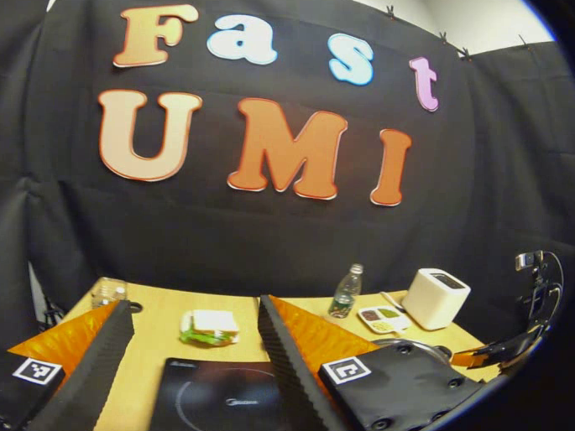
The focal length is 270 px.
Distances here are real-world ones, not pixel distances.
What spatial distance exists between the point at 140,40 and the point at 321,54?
1.760ft

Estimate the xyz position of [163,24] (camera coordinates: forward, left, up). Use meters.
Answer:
(0.519, 0.301, 0.620)

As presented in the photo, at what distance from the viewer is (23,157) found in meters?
0.50

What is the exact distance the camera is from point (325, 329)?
112 millimetres

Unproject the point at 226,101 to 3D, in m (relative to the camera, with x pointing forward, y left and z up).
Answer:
(0.623, 0.143, 0.333)

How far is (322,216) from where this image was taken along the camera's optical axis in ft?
2.53

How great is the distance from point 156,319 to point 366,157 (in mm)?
717

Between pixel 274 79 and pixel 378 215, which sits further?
pixel 378 215

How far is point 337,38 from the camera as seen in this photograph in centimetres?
66.1

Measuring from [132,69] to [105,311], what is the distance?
28.93 inches

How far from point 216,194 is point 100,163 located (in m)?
0.34

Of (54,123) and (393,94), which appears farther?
(393,94)

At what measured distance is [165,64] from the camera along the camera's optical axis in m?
0.55

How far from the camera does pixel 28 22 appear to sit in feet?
1.00

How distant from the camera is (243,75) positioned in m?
0.62

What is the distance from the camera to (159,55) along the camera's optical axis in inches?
21.44
